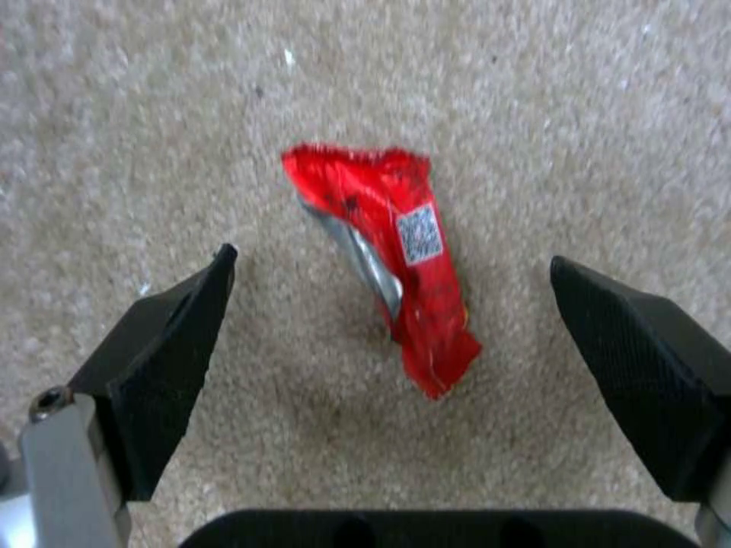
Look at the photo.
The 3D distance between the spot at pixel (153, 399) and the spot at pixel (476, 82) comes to 13.3 cm.
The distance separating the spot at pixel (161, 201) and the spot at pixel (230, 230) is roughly 2.6 cm.
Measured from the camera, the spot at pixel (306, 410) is 13.6 cm away.
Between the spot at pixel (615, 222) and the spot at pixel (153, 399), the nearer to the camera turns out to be the spot at pixel (153, 399).
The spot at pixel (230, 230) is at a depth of 13.7 cm.
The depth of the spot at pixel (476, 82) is 14.4 cm.
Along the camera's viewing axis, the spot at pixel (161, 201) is 13.6 cm out.
